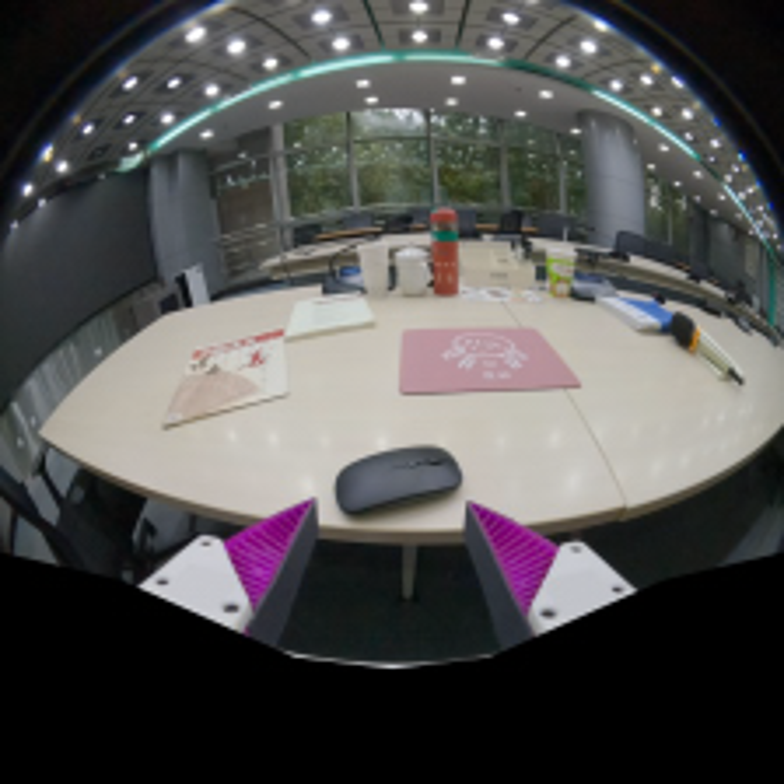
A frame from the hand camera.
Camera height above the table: 8.7 inches.
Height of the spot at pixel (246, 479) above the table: 0.0 inches.
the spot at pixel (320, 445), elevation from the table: 0.0 inches.
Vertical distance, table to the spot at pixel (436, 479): 0.7 inches.
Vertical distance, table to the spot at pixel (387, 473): 0.8 inches.
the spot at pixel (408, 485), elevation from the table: 0.8 inches.
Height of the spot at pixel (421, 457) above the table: 0.8 inches.
